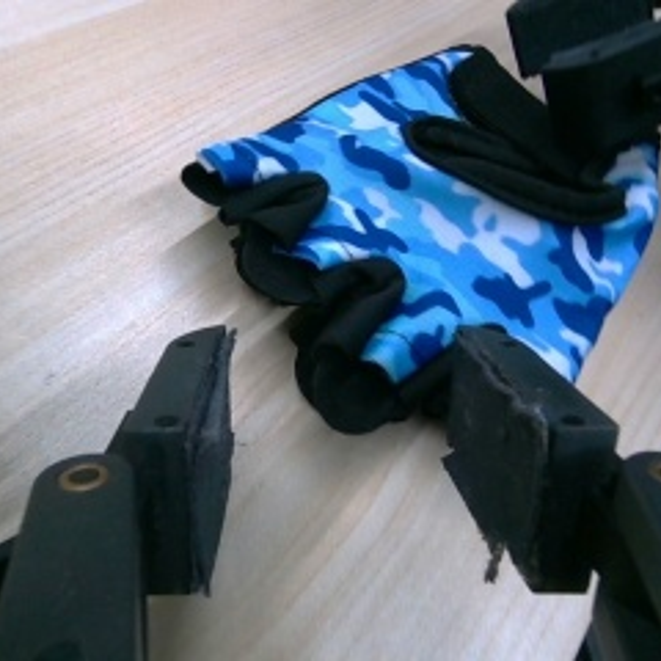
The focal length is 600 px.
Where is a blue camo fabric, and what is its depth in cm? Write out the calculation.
Location: (508, 268)
Edge pixels: (267, 132), (610, 309)
Apparent size = √((610 − 267)² + (309 − 132)²) = 386 px
Actual size ≈ 8.5 cm
Depth = focal length × actual size / apparent size = 600 × 8.5 / 386 = 13.2 cm
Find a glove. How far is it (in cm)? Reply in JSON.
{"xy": [414, 210], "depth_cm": 13.3}
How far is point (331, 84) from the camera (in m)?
0.18
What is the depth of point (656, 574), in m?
0.05
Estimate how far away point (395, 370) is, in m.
0.11
